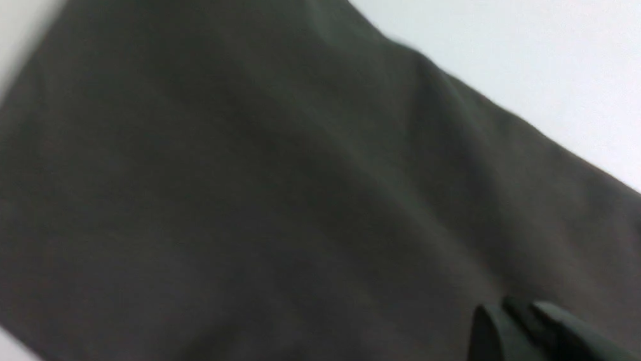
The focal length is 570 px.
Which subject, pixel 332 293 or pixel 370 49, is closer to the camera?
pixel 332 293

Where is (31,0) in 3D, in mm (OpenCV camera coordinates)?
(-156, -97, 310)

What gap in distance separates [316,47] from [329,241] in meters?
0.10

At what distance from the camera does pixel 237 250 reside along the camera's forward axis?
283 mm

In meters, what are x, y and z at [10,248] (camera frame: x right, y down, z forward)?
(-0.149, 0.033, 0.272)

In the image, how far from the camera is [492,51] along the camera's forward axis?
12.81 inches

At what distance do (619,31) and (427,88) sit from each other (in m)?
0.12

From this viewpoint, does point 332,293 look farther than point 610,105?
No

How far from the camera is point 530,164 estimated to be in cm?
30.9

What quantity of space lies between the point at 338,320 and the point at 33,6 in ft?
0.76

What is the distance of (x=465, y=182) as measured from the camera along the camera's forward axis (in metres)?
0.30

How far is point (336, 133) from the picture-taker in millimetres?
301

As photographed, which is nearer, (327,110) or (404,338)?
(404,338)

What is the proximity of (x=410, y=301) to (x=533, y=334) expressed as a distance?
0.18 meters

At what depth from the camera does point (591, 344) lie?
9.3cm

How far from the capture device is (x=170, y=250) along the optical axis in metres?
0.28

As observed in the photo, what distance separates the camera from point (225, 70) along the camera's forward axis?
0.30m
